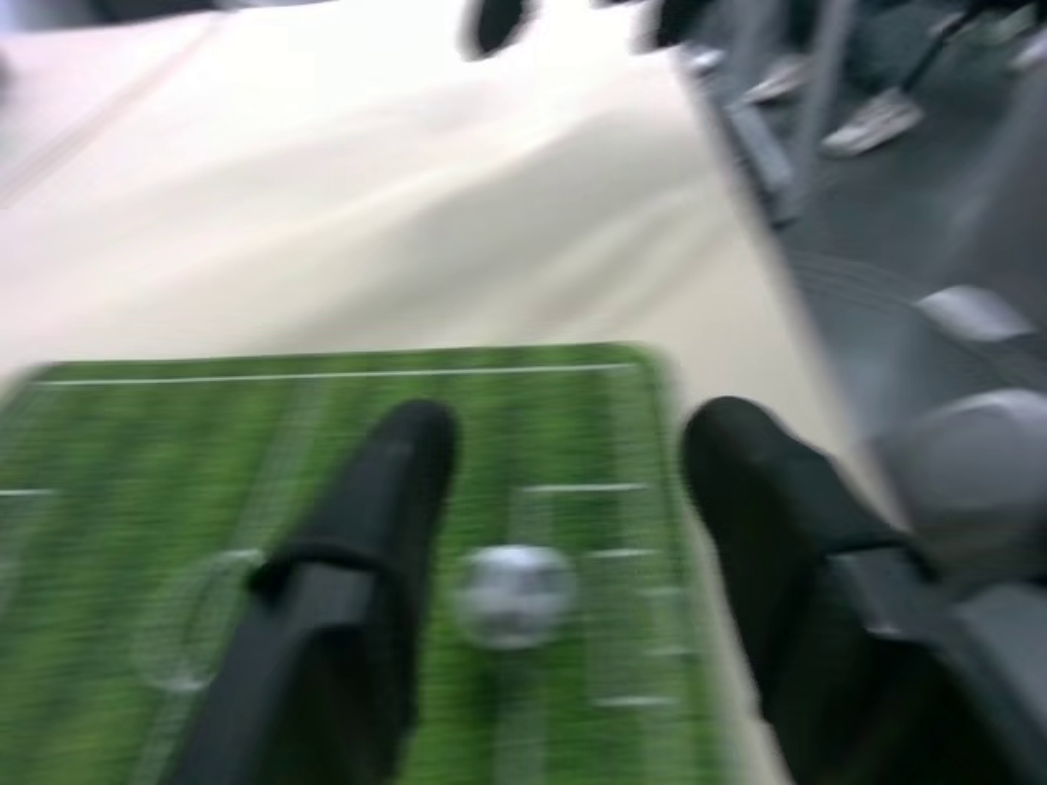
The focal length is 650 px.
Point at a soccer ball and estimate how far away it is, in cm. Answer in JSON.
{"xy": [517, 589], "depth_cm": 15.3}
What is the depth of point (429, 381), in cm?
22.5
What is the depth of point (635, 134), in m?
0.36
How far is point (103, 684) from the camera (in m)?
0.16
